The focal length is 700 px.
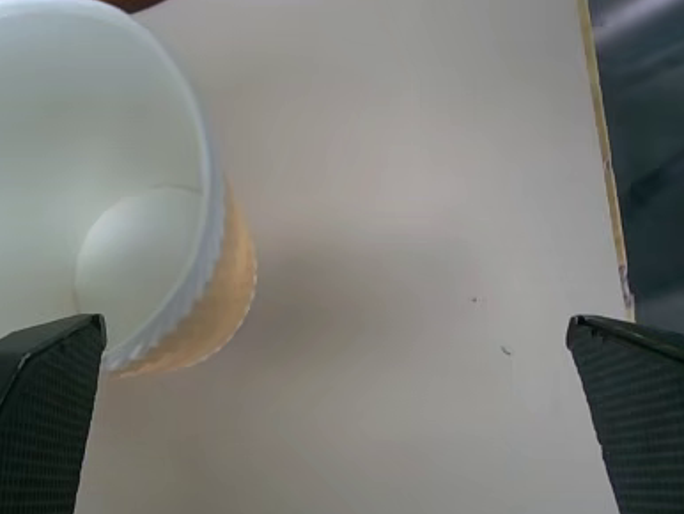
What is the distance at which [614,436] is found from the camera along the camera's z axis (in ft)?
0.315

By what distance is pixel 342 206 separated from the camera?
212 millimetres

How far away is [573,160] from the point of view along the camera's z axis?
211 millimetres

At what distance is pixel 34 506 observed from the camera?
0.232 ft

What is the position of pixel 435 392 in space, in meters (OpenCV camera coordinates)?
(0.026, 0.038, 0.199)

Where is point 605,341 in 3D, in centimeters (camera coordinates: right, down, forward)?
(3.6, 1.2, 9.9)

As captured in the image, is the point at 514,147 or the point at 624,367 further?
the point at 514,147

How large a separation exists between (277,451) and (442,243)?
0.251ft

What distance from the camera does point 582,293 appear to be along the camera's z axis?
203mm

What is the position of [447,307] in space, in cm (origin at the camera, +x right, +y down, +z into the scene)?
(3.0, 1.5, 20.4)

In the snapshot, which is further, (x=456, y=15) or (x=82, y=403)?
(x=456, y=15)

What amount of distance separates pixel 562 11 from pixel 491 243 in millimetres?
75

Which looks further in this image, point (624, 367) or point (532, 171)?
point (532, 171)

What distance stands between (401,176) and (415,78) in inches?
1.23

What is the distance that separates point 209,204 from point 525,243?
0.365 feet

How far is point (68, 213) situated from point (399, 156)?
0.098m

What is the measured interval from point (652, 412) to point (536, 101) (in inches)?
5.74

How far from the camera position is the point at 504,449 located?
195 millimetres

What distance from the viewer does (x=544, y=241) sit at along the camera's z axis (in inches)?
8.14

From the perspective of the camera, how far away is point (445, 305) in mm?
204

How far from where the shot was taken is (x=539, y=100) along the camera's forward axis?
0.706 feet
